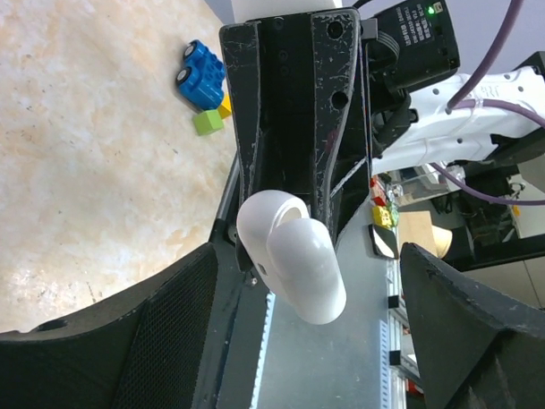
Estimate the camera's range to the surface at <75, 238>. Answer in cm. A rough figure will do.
35 centimetres

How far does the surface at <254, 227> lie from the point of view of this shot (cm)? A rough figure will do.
15 centimetres

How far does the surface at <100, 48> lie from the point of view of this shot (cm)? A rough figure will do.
43 centimetres

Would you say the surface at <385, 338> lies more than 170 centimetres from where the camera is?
no

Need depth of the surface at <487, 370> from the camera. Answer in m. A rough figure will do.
0.07 metres

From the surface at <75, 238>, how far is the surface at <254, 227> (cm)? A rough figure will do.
26 centimetres

